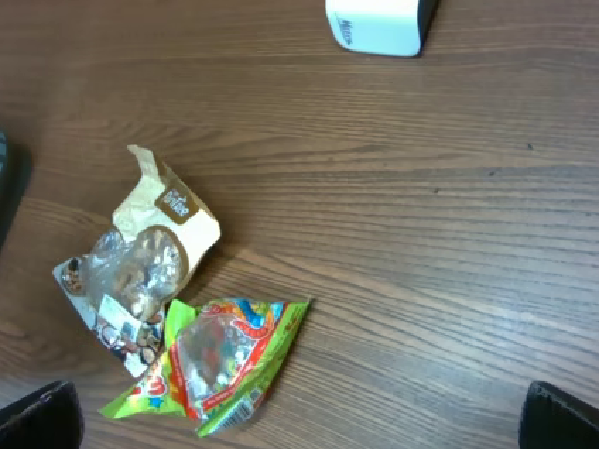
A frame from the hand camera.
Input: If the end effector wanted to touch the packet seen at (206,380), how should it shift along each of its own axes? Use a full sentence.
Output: Shift 7.7 cm to the left, 19.5 cm down and 22.5 cm forward.
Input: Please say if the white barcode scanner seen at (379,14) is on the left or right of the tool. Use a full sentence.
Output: The white barcode scanner seen at (379,14) is positioned to the gripper's right.
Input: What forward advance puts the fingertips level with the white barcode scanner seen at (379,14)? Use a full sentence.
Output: Looking down the gripper's axis, the fingertips are behind the white barcode scanner seen at (379,14) by 36.9 cm.
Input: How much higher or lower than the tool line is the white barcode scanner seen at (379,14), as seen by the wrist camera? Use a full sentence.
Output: In the gripper's frame, the white barcode scanner seen at (379,14) sits relative to its pointing line, up or down, at 8.3 cm up.
